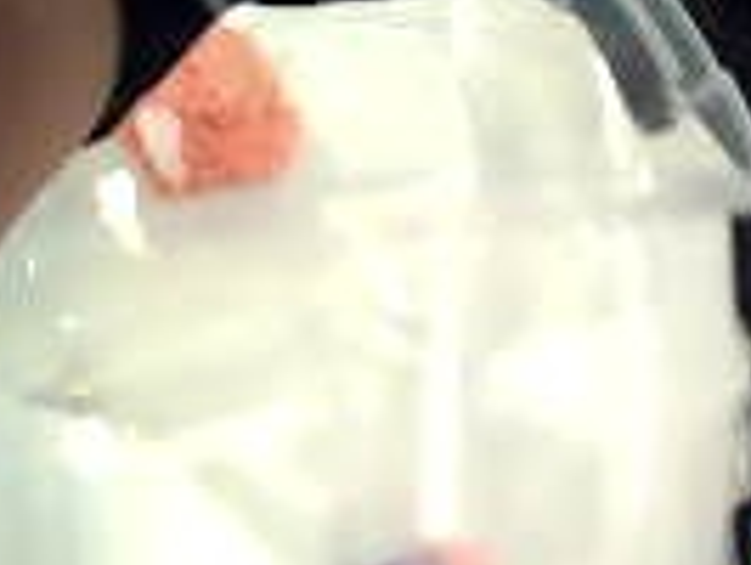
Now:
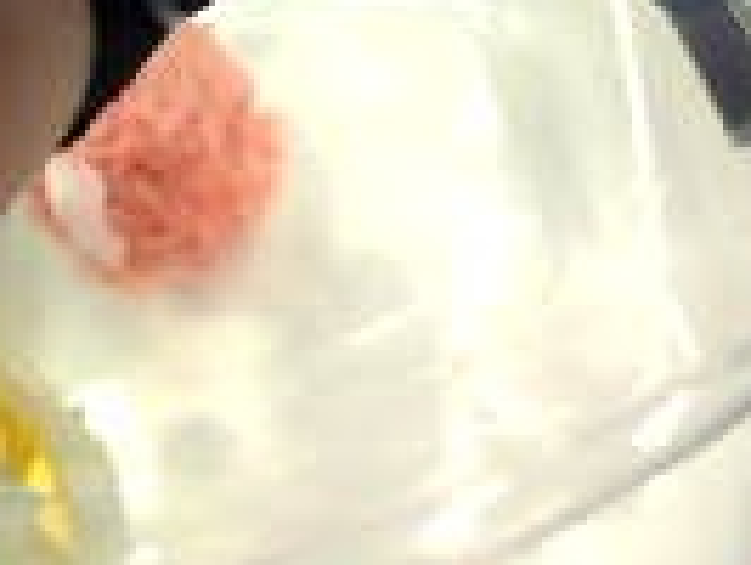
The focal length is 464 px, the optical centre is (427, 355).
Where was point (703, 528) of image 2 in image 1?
[649, 477]
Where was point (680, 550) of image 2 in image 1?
[627, 494]
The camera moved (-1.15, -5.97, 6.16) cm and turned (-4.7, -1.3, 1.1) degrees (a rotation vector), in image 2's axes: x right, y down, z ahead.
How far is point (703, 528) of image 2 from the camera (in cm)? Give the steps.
Same point in image 1: (649, 477)
Lens distortion: too large to triangulate
Estimated depth ≈ 29.0 cm
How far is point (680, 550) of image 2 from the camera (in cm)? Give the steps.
Same point in image 1: (627, 494)
Lens distortion: too large to triangulate
Estimated depth ≈ 28.1 cm
